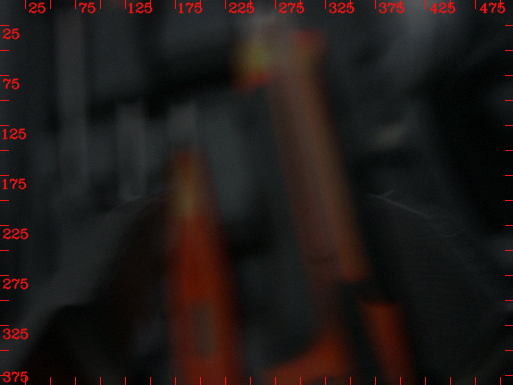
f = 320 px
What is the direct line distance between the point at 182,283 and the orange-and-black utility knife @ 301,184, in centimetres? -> They're about 5.4 cm apart.
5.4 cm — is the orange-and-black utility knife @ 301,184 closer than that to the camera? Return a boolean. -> false
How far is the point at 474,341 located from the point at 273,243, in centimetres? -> Close to 6.1 cm.
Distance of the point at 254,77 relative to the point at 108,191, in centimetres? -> Around 7.3 cm, point to point.
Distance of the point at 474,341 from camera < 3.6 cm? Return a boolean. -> false
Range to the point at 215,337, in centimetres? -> It's about 10.3 cm away.
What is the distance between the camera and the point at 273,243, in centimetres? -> 10.8 cm or so.
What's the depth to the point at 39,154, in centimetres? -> The point at 39,154 sits about 12.8 cm away.
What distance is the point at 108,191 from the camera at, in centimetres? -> About 12.4 cm.
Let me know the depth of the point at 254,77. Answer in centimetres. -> Looks like 12.5 cm.
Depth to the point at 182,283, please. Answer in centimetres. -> It's roughly 11.0 cm from the lens.
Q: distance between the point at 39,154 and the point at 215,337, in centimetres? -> About 10.1 cm.
